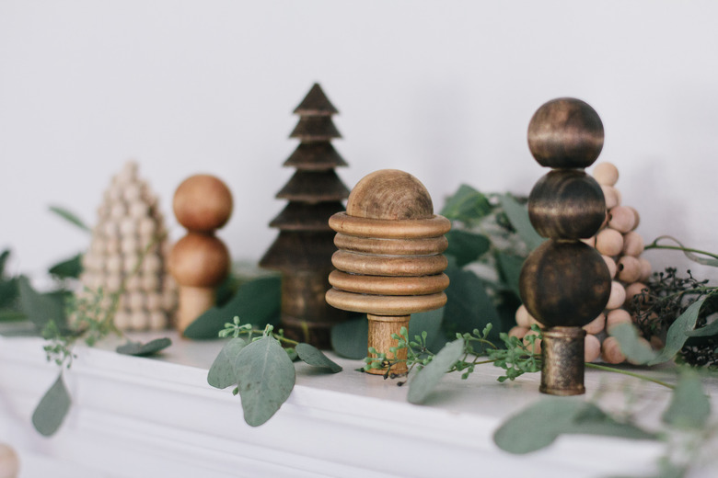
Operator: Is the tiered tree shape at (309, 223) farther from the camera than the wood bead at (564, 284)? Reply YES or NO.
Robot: YES
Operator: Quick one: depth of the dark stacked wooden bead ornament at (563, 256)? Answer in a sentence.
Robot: The range from the camera to the dark stacked wooden bead ornament at (563, 256) is 58.4 cm.
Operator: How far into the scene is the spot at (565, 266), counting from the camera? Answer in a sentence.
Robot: Seen from the camera, the spot at (565, 266) lies at a depth of 58.0 cm.
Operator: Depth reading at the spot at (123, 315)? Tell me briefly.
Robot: The depth at the spot at (123, 315) is 84.2 cm.
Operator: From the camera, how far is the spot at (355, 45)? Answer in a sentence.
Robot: Relative to the camera, the spot at (355, 45) sits at a depth of 88.4 cm.
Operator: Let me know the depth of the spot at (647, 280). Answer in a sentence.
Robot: The spot at (647, 280) lies at roughly 69.8 cm from the camera.
